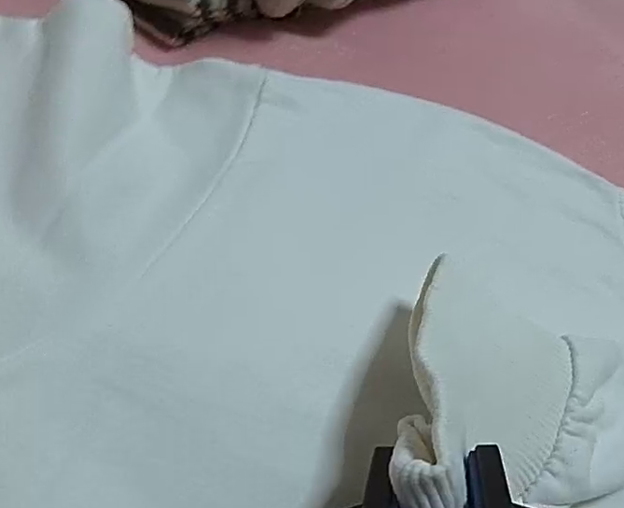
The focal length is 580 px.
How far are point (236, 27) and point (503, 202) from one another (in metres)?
0.149

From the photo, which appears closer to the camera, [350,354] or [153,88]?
[350,354]

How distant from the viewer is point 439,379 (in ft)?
0.415

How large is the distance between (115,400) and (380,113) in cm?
14.2

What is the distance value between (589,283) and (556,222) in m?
0.028

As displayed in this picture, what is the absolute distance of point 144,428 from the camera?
4.85 inches

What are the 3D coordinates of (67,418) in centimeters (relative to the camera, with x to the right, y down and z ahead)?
(-5.6, 3.5, 11.7)

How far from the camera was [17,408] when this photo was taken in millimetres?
114

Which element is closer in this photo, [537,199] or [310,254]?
[310,254]

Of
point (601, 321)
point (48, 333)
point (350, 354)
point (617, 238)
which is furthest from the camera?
point (617, 238)

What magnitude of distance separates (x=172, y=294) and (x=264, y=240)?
3.2 centimetres

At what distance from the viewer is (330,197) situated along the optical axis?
181mm

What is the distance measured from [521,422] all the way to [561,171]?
5.31 inches

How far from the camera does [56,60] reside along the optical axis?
0.174 meters

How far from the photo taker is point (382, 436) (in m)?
0.137

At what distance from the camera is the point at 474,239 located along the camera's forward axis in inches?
7.33

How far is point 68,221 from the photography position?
14.7 centimetres

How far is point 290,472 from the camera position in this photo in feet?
0.414

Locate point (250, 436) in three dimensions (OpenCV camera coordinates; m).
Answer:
(-0.015, 0.042, 0.129)

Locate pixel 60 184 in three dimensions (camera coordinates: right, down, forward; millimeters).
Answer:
(-72, -21, 152)

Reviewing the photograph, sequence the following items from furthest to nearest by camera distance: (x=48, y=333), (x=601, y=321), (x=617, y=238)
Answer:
(x=617, y=238), (x=601, y=321), (x=48, y=333)

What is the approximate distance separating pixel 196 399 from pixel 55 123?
9.5 cm

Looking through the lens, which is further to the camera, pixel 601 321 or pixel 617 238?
pixel 617 238
